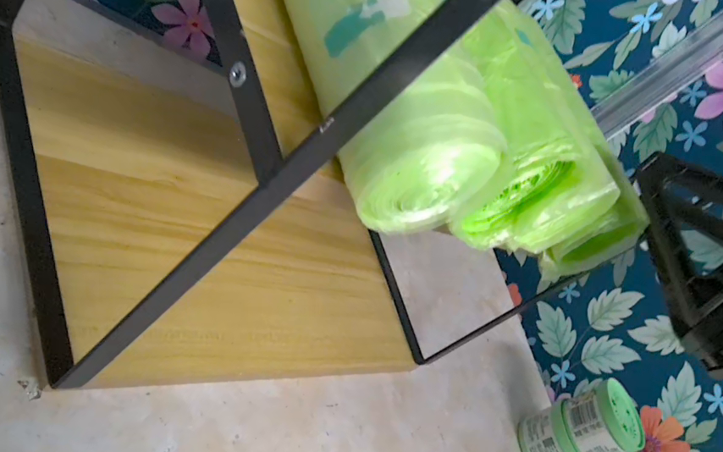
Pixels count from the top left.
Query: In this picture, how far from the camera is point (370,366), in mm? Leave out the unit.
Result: 434
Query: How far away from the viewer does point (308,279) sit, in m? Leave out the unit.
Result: 0.428
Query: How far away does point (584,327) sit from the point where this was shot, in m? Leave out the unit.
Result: 0.731
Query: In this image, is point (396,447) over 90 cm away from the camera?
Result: no
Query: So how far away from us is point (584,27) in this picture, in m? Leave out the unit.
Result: 0.637
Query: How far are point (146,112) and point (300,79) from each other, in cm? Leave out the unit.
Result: 22.4
